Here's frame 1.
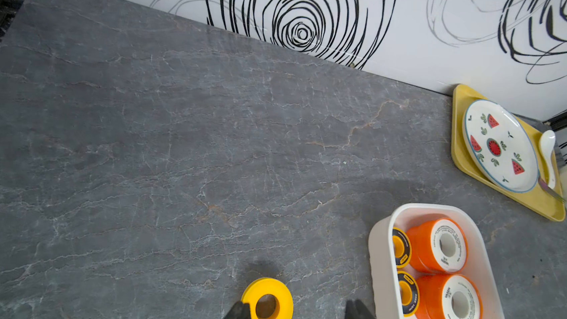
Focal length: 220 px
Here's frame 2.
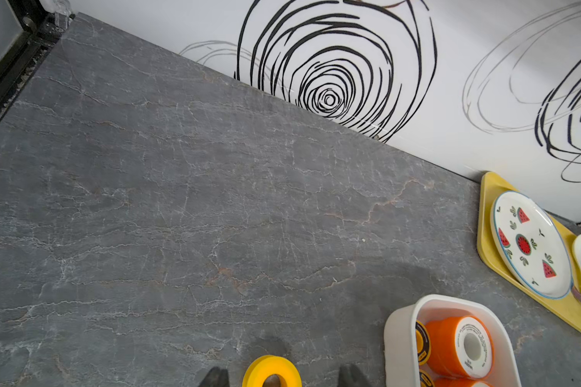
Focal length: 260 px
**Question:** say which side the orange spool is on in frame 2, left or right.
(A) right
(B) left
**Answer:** (A)

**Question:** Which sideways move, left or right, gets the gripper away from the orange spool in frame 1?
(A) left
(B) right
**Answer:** (A)

